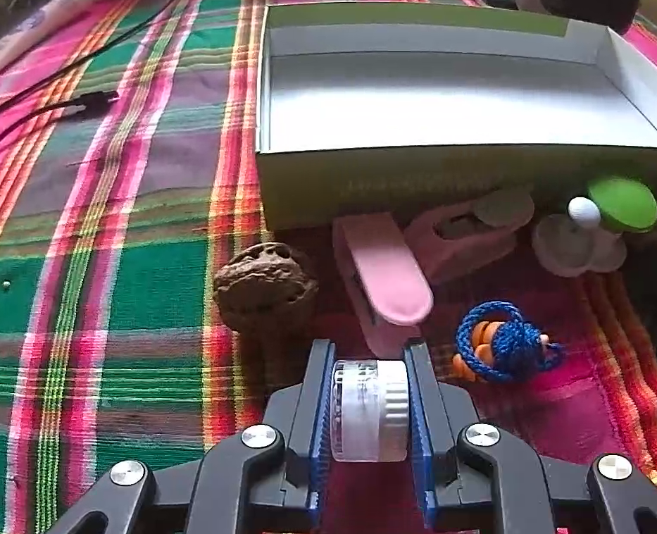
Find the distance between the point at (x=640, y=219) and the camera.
The camera is 12.7 cm from the point at (x=640, y=219).
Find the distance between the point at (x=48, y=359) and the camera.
The camera is 13.2 cm from the point at (x=48, y=359).
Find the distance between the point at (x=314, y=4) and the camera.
The camera is 21.8 cm from the point at (x=314, y=4).
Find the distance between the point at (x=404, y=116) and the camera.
The camera is 20.3 cm from the point at (x=404, y=116).
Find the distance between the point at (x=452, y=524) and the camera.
The camera is 6.8 cm from the point at (x=452, y=524).
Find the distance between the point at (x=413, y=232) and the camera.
The camera is 14.0 cm from the point at (x=413, y=232).
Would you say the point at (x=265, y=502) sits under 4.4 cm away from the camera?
no
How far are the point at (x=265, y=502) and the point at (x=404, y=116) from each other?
18.4 cm or so.
